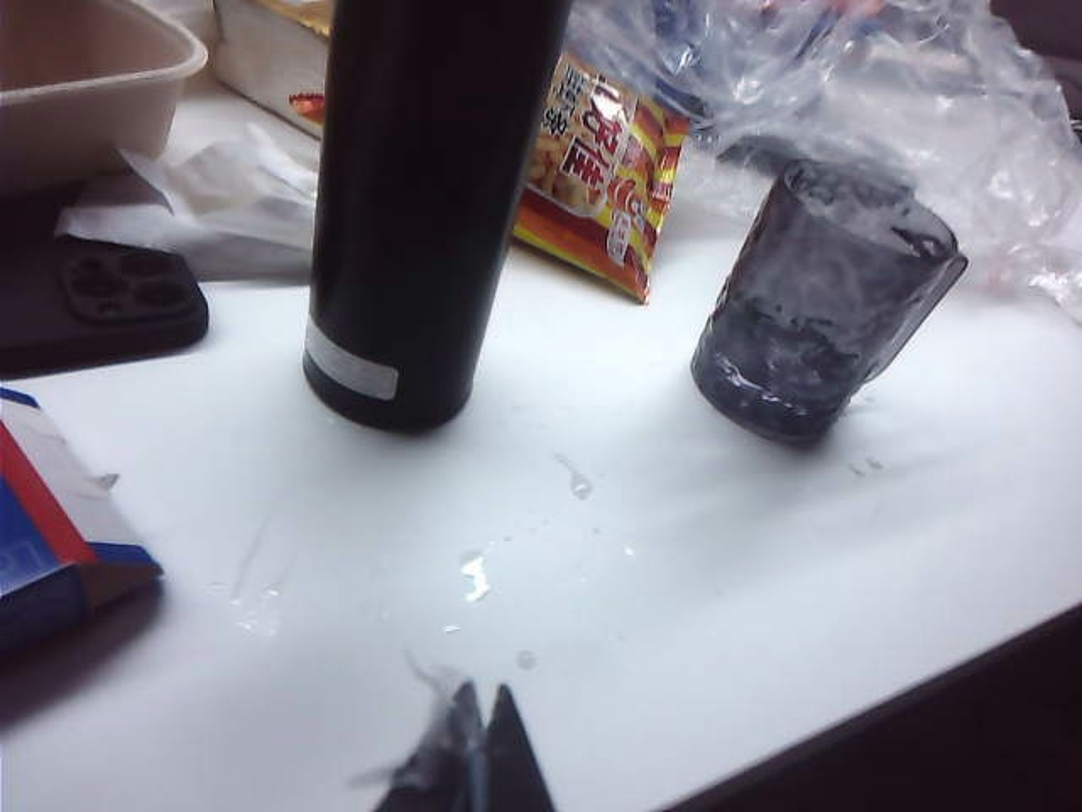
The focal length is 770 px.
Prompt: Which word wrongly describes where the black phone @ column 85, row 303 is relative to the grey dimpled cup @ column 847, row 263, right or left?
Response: right

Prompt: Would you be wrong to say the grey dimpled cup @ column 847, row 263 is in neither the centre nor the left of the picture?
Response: no

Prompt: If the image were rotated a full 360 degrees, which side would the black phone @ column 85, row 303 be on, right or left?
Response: left

